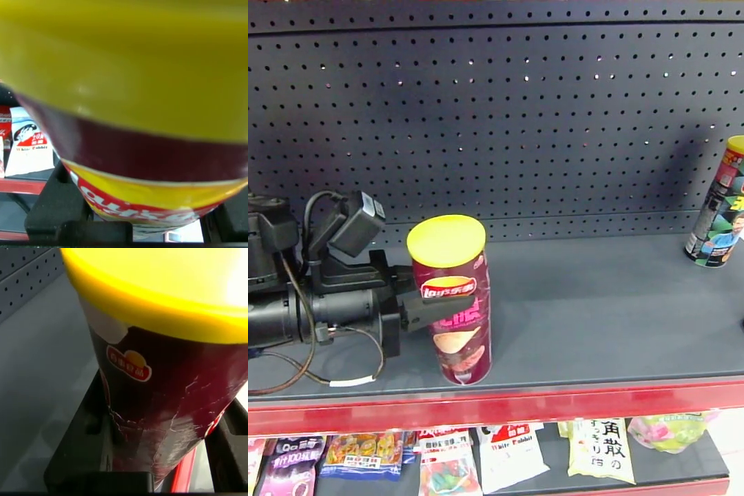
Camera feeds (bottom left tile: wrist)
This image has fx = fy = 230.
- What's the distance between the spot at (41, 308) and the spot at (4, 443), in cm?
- ~23.1cm
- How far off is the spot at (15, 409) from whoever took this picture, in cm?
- ~26.2cm
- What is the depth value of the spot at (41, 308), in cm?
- ~38.4cm
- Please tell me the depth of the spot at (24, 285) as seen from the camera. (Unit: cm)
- ~37.9cm
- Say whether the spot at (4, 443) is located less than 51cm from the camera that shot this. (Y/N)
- Y
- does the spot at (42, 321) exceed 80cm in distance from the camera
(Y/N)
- N
